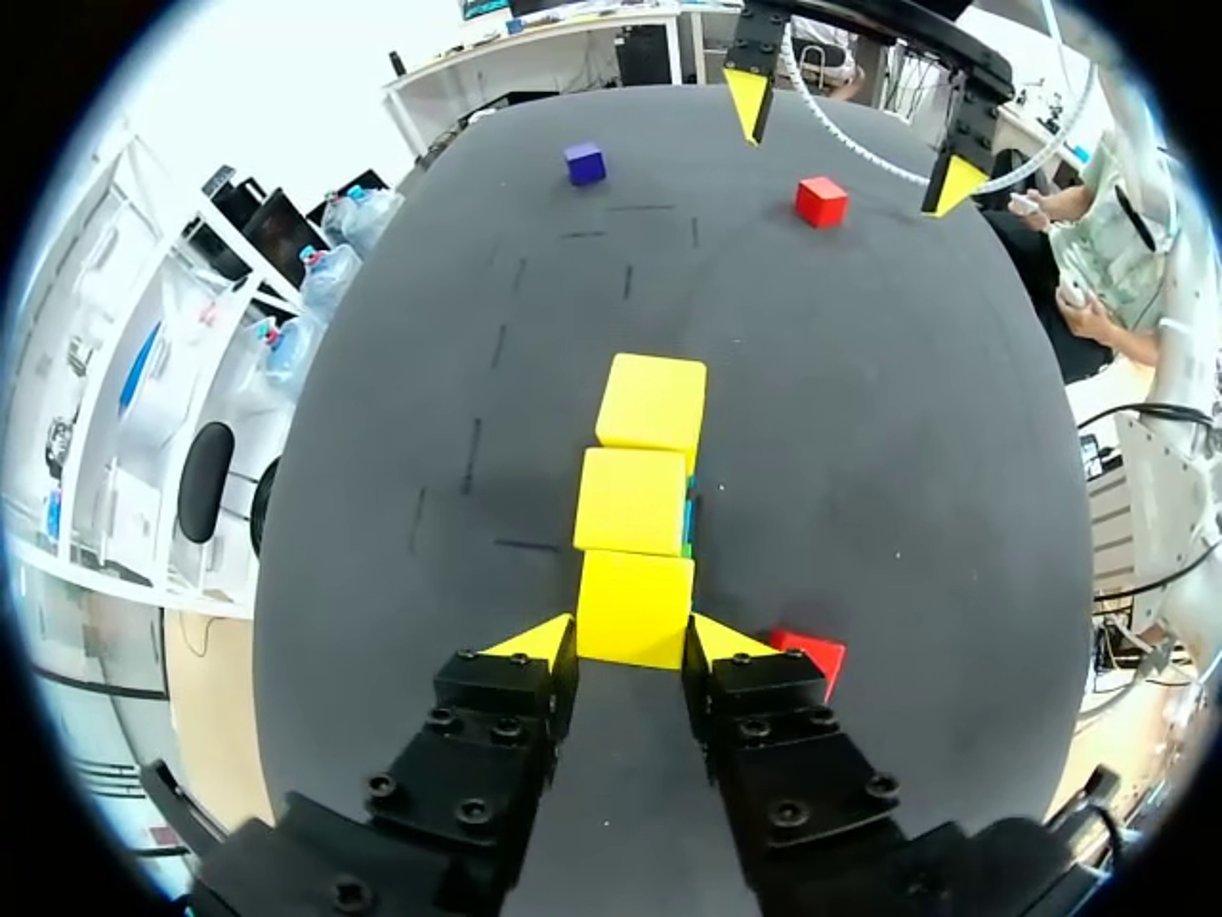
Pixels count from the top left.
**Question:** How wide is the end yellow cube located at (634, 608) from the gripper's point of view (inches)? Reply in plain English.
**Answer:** A grasp on the end yellow cube located at (634, 608) requires a jaw opening of about 1.2 in.

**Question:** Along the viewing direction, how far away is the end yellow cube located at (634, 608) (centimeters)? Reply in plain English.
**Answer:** Looking through the camera, the end yellow cube located at (634, 608) is about 10.6 cm away.

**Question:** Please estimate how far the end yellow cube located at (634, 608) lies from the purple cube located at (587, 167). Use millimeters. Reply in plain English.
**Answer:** A string stretched from the end yellow cube located at (634, 608) to the purple cube located at (587, 167) would measure 360 mm.

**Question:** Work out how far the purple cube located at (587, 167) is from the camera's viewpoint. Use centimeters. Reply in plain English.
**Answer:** The purple cube located at (587, 167) has a depth from the camera of 28.8 cm.

